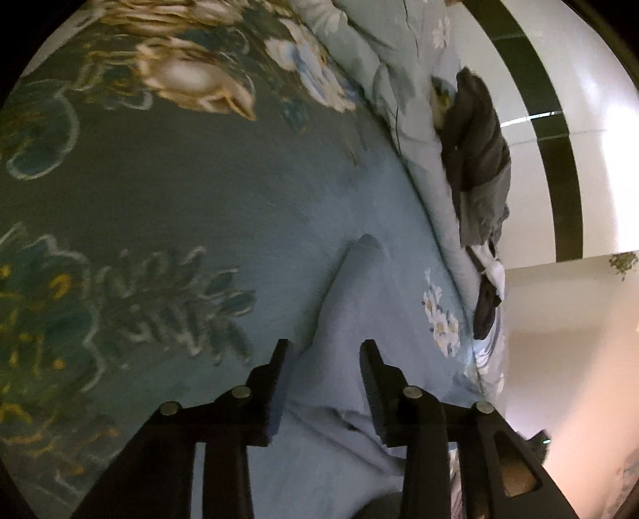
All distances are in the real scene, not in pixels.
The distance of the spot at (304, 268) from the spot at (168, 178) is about 12 centimetres.
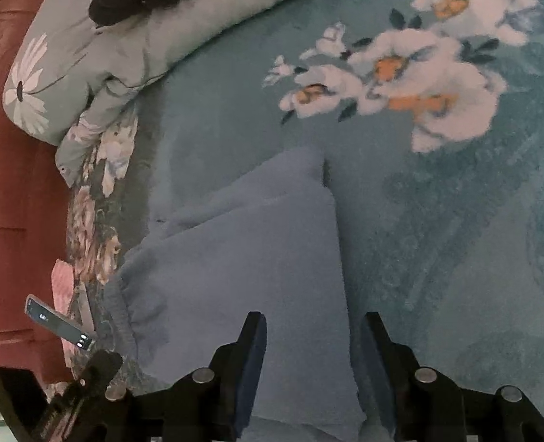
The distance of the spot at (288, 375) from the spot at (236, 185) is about 14 centimetres.
